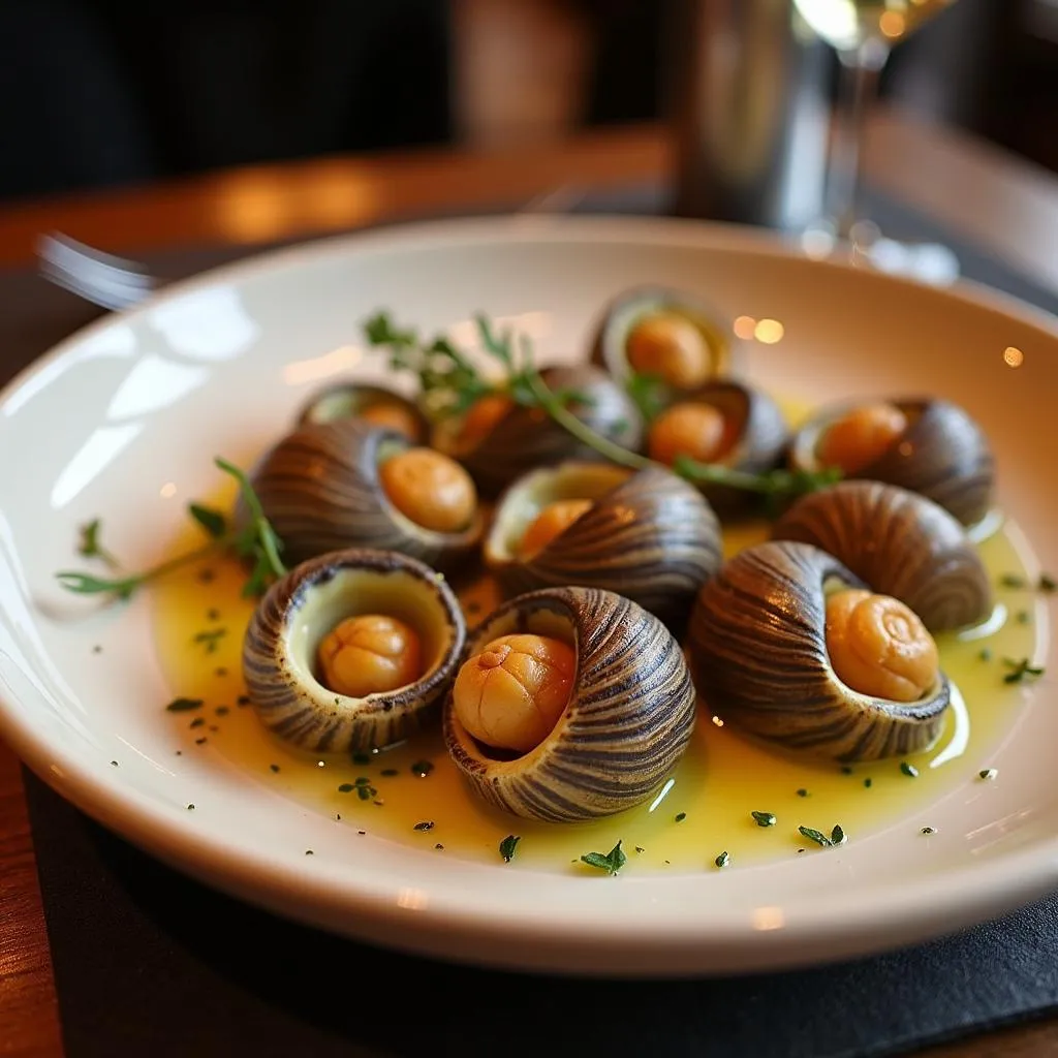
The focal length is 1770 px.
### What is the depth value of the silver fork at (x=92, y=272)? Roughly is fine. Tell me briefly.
Estimated at 51 centimeters.

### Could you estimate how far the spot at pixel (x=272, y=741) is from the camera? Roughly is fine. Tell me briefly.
35 centimeters from the camera.

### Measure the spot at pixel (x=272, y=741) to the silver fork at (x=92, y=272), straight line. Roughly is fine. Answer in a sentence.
The distance is about 21 centimeters.

